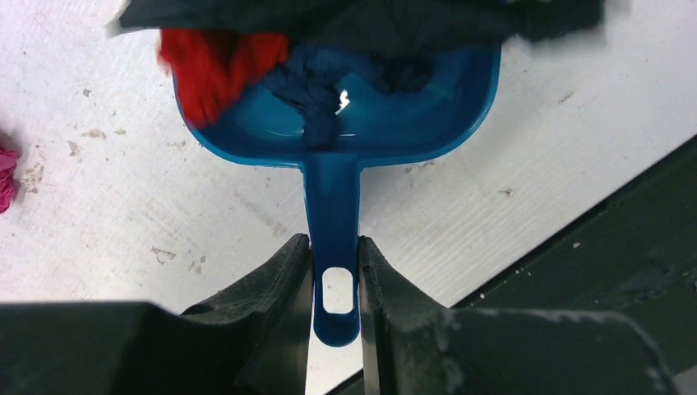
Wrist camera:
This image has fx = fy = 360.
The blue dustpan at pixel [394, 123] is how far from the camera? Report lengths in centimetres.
roughly 14.0 centimetres

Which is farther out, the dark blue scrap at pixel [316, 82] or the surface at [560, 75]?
the surface at [560, 75]

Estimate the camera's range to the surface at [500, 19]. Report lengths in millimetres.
roughly 99 millimetres

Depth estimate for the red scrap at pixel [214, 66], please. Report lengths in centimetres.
roughly 11.6 centimetres

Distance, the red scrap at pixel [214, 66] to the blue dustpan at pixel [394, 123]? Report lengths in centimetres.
roughly 6.8 centimetres

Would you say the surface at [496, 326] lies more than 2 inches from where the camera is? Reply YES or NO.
NO

